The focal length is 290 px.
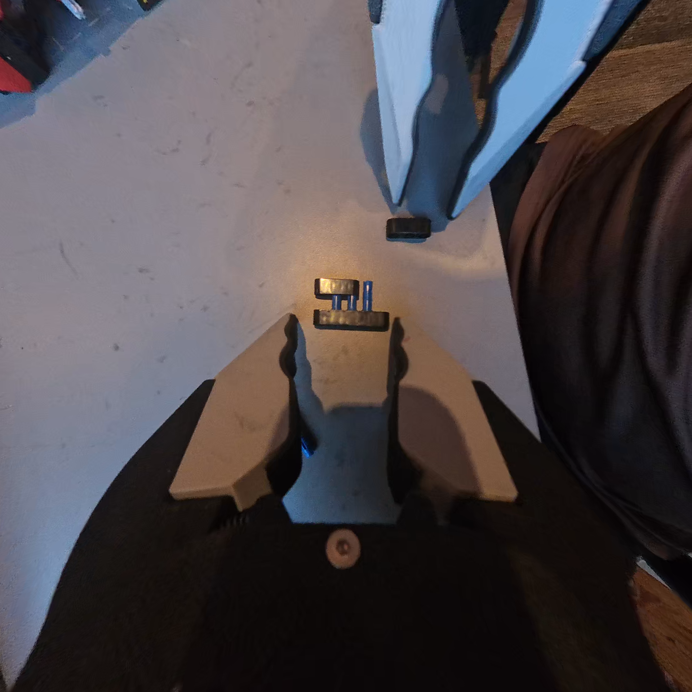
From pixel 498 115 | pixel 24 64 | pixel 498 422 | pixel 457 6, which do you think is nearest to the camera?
pixel 498 422

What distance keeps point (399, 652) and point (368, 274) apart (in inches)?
5.58

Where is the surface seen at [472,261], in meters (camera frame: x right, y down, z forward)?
(0.068, -0.046, 0.157)

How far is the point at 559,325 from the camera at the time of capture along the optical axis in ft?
0.652

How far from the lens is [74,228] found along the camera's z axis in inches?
6.08

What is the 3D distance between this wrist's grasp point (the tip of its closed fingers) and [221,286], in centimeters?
6.8

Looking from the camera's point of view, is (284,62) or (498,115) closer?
(498,115)

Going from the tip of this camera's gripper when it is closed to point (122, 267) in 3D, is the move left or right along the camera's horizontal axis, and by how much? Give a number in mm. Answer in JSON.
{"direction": "left", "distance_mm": 119}

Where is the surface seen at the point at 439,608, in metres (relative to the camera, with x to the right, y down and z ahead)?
(0.014, 0.039, 0.043)

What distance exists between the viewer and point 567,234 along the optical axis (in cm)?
19.9

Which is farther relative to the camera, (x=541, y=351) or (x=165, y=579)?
(x=541, y=351)

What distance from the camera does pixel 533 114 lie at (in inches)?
4.25

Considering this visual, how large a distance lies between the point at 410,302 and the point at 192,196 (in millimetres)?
130

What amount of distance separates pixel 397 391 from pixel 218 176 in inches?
5.92

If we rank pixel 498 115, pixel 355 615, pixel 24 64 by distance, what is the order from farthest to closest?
pixel 24 64, pixel 498 115, pixel 355 615

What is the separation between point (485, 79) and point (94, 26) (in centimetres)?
108.3

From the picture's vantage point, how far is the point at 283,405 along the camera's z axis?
0.274 ft

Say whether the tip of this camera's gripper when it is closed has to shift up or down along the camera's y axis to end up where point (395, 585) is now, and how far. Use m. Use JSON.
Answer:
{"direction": "down", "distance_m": 0.053}

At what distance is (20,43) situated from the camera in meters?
0.144

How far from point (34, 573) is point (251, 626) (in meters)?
0.196

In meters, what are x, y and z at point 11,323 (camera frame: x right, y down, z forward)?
(-0.175, -0.012, 0.152)

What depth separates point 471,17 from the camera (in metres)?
0.693

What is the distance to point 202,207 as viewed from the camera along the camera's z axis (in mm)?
156

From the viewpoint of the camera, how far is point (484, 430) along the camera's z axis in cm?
7.6

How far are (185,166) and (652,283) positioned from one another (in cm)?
25.5

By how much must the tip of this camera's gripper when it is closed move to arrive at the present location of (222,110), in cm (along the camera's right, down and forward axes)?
(-6.7, -11.3, 0.5)

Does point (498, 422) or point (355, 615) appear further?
point (498, 422)
